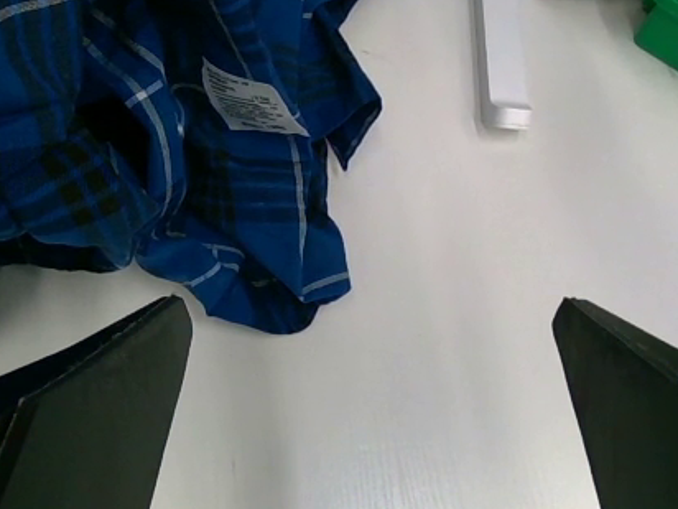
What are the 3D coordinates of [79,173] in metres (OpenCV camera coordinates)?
(-0.084, -0.027, 0.215)

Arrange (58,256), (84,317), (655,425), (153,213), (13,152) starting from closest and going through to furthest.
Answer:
(655,425)
(13,152)
(153,213)
(58,256)
(84,317)

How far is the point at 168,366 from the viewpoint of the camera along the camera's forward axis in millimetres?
139

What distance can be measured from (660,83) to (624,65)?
0.03m

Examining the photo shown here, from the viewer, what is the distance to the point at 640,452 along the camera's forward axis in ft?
0.34

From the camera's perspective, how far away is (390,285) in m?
0.39

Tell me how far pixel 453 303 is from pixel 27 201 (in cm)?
25.4

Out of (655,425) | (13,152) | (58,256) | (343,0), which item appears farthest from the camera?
(343,0)

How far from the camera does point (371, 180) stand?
41.8cm

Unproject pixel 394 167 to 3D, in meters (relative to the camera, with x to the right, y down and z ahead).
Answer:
(0.037, -0.058, 0.425)

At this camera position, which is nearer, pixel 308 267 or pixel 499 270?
pixel 308 267

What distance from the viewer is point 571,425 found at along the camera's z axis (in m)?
0.37

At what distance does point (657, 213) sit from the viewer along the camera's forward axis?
0.44 metres

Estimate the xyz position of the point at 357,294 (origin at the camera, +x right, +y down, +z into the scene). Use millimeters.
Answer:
(12, 23, 386)

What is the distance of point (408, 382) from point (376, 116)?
0.514 ft

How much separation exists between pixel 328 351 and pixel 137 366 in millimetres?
252

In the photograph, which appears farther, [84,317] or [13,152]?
[84,317]

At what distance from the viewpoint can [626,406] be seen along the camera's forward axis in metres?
0.11

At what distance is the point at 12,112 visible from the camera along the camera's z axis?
196 millimetres

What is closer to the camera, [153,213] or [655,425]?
[655,425]

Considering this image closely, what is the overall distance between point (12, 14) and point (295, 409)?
0.24m

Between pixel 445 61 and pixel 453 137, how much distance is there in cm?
6.7

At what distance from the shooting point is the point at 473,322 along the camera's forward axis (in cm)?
38.9
